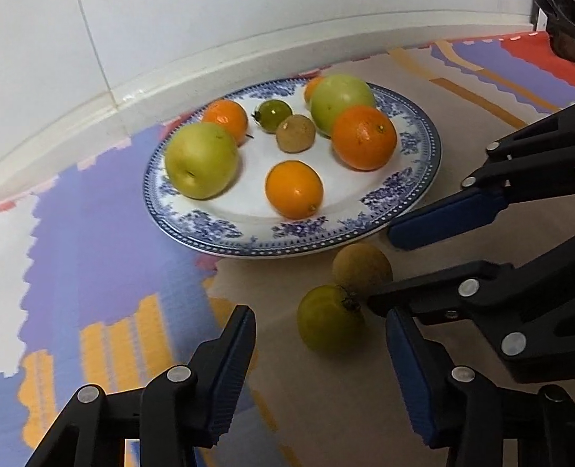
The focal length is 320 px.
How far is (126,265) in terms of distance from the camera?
7.31 inches

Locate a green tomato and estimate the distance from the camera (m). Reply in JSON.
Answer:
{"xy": [331, 318], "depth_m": 0.119}

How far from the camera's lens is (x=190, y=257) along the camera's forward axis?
0.181 meters

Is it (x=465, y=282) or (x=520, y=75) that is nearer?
(x=465, y=282)

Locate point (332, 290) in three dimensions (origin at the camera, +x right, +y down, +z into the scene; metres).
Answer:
(0.018, 0.023, 0.128)

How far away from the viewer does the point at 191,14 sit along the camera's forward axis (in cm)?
24.4

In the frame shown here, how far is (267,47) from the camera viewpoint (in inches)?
11.66

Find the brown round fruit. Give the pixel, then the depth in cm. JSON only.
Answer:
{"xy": [362, 269], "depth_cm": 13.5}

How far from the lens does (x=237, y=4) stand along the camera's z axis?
0.838 ft

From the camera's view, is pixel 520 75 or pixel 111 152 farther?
pixel 520 75

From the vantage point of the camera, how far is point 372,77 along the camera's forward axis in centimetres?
30.3

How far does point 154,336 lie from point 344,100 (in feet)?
0.615

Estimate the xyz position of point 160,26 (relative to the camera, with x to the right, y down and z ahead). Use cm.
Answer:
(-12.3, -19.1, 23.9)

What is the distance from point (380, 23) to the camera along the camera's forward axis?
321mm

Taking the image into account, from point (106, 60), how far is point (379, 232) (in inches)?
11.10

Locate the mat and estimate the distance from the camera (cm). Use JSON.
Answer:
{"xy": [114, 242], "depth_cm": 20.1}

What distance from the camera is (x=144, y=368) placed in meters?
0.139

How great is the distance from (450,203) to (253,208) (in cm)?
11.4

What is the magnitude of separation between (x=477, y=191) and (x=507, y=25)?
0.524 meters

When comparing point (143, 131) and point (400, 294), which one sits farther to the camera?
point (143, 131)
